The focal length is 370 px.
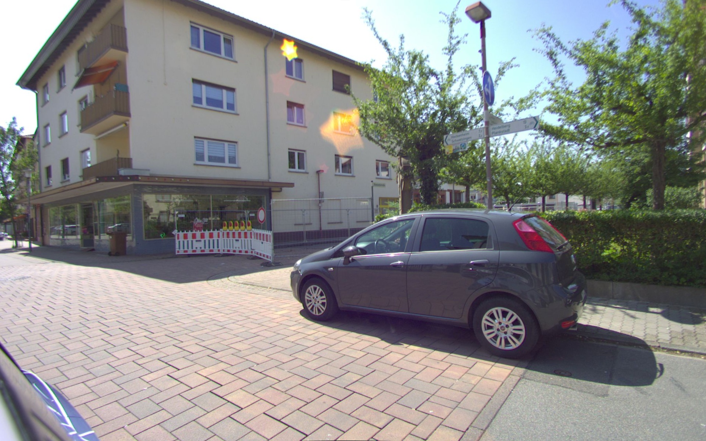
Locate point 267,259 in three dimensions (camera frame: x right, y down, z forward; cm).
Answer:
(-268, 132, 1232)

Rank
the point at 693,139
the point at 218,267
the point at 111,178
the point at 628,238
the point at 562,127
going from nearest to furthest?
the point at 693,139, the point at 628,238, the point at 562,127, the point at 218,267, the point at 111,178

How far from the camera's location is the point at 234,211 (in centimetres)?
2469

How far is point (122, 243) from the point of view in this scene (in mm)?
16255

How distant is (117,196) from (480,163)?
54.4ft

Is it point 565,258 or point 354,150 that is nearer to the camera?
point 565,258

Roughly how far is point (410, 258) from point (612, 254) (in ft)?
11.8

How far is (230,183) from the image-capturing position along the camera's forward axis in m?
18.0

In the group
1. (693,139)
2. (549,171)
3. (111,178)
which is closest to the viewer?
(693,139)

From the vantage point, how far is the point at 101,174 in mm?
17213

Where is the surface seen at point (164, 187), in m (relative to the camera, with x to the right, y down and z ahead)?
(-8.61, -1.47, 17.27)

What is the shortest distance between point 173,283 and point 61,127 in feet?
71.7

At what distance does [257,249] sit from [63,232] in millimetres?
19349

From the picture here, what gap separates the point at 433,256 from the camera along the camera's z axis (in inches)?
158

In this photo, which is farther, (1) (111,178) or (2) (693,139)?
(1) (111,178)

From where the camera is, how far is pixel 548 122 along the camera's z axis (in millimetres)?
5948

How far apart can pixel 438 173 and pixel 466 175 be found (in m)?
6.24

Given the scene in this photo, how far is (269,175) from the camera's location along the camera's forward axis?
2121 centimetres

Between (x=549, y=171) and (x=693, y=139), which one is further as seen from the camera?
(x=549, y=171)

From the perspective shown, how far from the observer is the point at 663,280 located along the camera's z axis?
5.11 metres

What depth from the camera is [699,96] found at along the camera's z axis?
497cm

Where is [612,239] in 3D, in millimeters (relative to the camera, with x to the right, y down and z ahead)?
(4021, 291, 5577)

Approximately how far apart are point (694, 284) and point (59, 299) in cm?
1033
